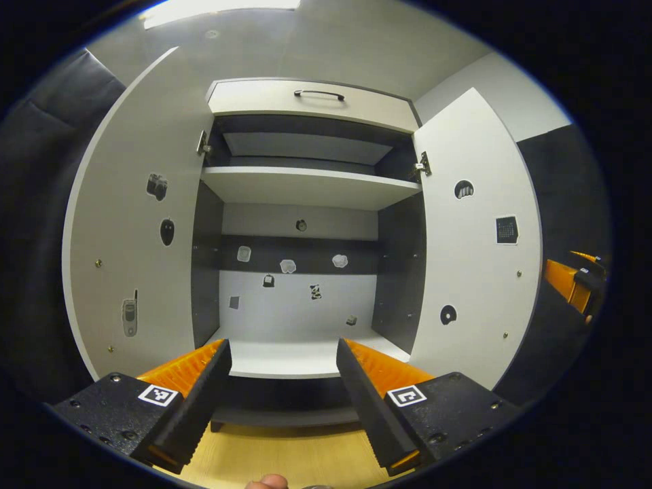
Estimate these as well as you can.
Find the real distance, not the image one, between the spot at (441, 327) and the spot at (320, 261).
A) 14.3cm
B) 24.0cm
C) 40.2cm
C
What is the depth value of the spot at (441, 327)?
A) 33.0cm
B) 60.9cm
A
How much distance separates the camera from the spot at (266, 161)?
A) 109.7cm
B) 62.1cm
B
How far does the spot at (134, 308) lie from the point of view of this shot?
A) 31.1cm
B) 15.0cm
C) 3.5cm
D) 7.3cm
B
Ranking the spot at (242, 108) and the spot at (320, 261) by distance from the camera, which comes out farther?
A) the spot at (320, 261)
B) the spot at (242, 108)
A
Which is at less depth: the spot at (299, 323) or the spot at (325, 350)?
A) the spot at (299, 323)
B) the spot at (325, 350)
B
